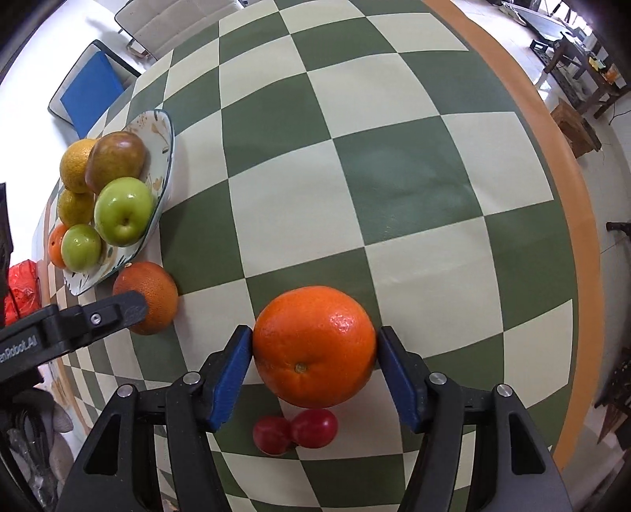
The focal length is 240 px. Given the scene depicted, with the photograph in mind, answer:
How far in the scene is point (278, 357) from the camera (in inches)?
3.81

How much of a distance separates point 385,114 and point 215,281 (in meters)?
0.163

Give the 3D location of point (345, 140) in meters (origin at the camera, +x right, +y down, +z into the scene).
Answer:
(0.020, -0.081, 0.140)

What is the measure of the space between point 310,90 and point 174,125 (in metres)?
0.137

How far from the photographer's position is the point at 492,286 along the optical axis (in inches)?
4.60

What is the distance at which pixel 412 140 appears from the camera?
0.425ft

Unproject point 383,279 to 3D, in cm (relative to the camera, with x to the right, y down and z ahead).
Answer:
(3.9, 0.7, 13.4)

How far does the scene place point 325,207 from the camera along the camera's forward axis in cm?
14.2

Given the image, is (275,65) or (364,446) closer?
(364,446)

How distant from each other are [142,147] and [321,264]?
7.45 inches

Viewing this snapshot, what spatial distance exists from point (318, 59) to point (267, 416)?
0.277 m

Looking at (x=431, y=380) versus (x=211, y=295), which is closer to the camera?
(x=431, y=380)

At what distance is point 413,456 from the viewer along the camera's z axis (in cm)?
12.3

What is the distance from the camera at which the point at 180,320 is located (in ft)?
0.554

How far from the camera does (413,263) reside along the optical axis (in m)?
0.130

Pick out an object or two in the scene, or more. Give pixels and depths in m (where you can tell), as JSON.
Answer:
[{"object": "red plastic bag", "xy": [20, 292]}, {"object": "patterned plate", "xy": [164, 158], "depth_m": 0.165}, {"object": "blue-seated chair", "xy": [89, 89]}, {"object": "dark red-orange fruit", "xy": [148, 295]}]

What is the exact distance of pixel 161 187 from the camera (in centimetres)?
16.5
